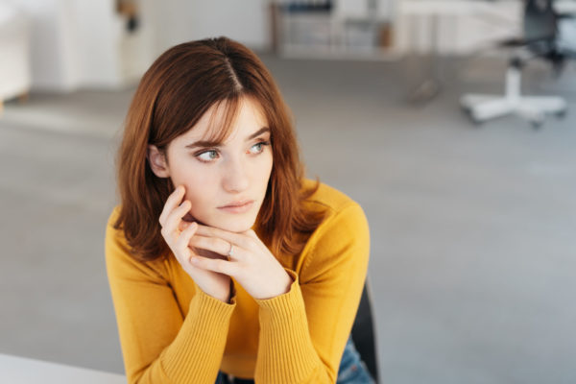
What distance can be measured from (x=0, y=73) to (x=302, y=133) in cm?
250

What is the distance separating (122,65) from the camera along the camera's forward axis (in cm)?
645

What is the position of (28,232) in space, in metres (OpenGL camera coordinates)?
(-1.25, -0.20, -3.37)

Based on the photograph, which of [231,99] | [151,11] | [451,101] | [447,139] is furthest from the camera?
[151,11]

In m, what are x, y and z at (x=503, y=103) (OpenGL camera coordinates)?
(1.56, 0.64, -5.05)

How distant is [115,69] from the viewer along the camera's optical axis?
6.34m

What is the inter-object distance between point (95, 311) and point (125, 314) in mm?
1544

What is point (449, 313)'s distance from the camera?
2541 millimetres

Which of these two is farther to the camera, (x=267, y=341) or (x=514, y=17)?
(x=514, y=17)

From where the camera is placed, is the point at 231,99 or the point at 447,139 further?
the point at 447,139

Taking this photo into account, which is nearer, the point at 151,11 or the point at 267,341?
the point at 267,341

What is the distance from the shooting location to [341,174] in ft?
13.2

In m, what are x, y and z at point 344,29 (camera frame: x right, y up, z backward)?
(0.63, 1.82, -7.80)

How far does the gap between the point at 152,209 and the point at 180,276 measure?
0.13m

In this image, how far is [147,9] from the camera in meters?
7.04

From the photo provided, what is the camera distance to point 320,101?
5738 mm

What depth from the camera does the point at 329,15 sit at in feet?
26.0

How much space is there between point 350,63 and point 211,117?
6416 millimetres

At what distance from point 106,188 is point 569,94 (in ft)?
12.6

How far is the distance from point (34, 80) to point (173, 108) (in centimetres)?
577

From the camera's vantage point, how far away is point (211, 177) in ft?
3.45

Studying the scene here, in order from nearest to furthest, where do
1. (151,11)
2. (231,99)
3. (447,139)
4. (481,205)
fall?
(231,99), (481,205), (447,139), (151,11)

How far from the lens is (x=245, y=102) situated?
1051 mm
